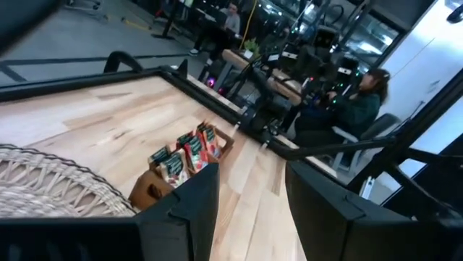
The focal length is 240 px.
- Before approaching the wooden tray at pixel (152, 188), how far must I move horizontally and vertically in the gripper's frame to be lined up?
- Left 12.1 cm / down 12.6 cm
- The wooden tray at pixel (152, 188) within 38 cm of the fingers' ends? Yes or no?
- Yes
